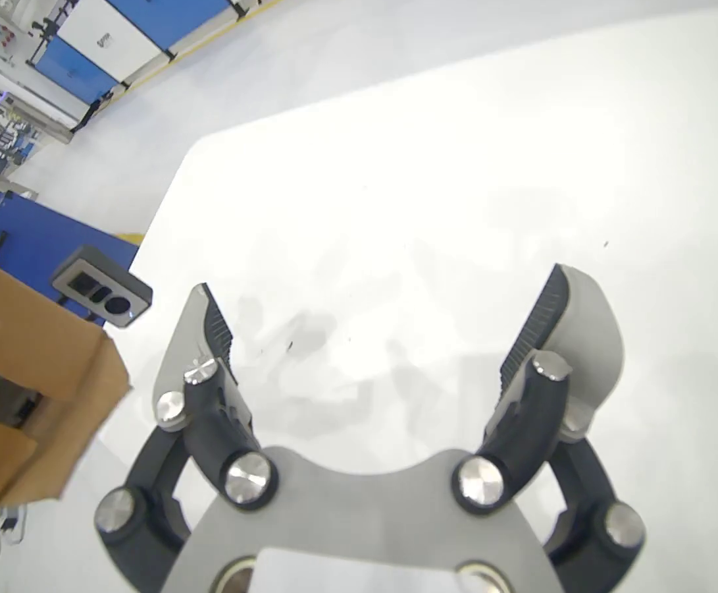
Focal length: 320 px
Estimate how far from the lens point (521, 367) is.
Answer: About 8.0 centimeters.
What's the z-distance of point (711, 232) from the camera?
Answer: About 21.1 centimeters.
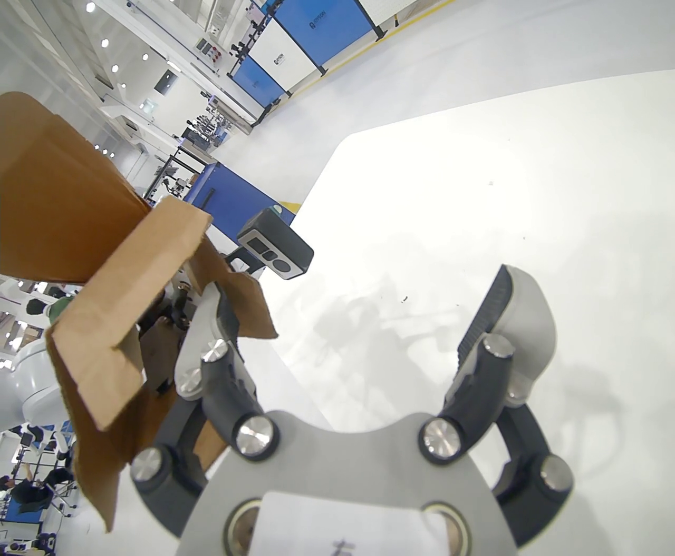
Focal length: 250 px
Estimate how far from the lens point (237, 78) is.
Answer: About 496.3 centimeters.
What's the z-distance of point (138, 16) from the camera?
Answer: About 358.7 centimeters.
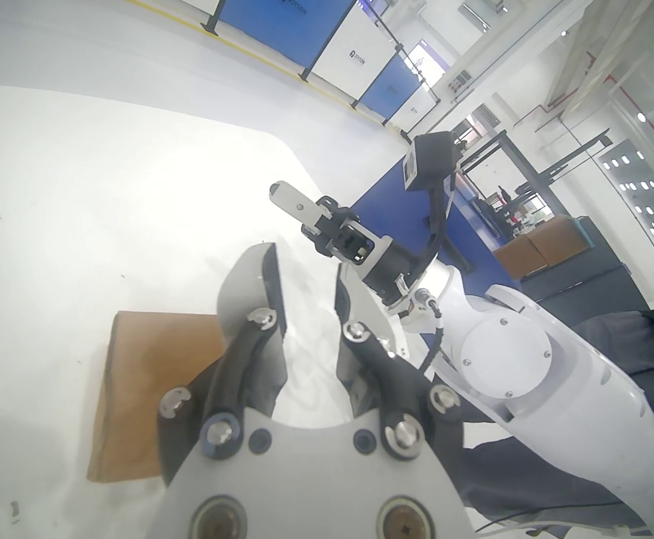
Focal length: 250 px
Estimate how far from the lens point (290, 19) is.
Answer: About 250.1 centimeters.
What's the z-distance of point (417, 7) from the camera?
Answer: About 462.0 centimeters.
